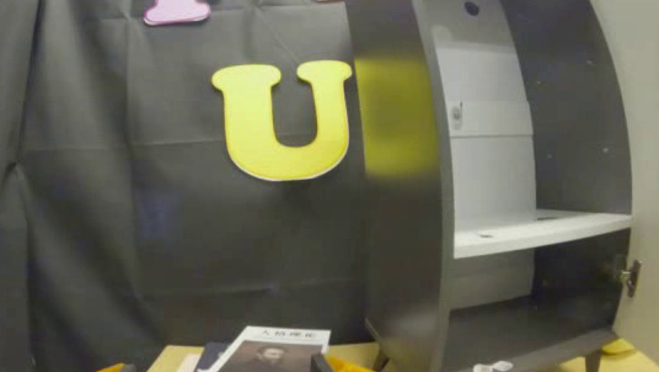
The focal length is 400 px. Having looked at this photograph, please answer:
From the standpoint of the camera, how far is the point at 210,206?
3.026 ft

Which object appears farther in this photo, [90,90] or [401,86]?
[90,90]

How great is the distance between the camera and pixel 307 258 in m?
0.96

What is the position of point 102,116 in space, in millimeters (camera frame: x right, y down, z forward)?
(-569, -204, 861)

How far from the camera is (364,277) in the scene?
3.205 ft

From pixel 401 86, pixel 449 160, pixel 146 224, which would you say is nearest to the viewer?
pixel 449 160

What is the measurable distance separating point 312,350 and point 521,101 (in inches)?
28.96

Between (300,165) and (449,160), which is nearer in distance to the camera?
(449,160)

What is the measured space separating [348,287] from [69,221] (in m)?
0.74

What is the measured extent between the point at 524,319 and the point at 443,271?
0.39 meters

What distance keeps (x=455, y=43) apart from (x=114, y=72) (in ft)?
2.82

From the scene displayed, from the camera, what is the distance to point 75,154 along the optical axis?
0.82 meters

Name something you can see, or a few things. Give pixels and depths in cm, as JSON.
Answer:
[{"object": "grey cabinet", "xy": [407, 132], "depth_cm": 53.3}]

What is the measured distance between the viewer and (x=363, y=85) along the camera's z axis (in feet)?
2.39

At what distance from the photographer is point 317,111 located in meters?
0.96

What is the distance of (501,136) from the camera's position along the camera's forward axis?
0.80 meters

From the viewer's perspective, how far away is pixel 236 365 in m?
0.57

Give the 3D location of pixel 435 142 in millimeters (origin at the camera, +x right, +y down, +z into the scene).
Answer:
(126, -55, 446)
